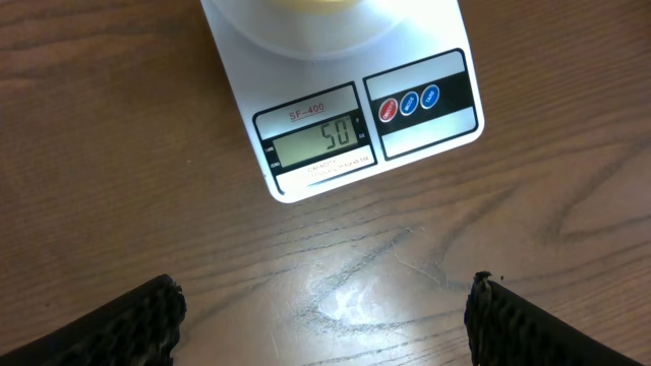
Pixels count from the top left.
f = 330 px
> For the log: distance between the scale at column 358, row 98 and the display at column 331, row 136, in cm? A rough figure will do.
It comes to 3cm.
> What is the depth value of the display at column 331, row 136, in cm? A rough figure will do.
The camera is 21cm from the display at column 331, row 136.
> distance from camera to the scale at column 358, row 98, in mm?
Maybe 208mm.
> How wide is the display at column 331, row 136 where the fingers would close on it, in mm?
Looks like 18mm.
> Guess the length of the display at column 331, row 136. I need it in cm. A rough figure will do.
Approximately 5cm.
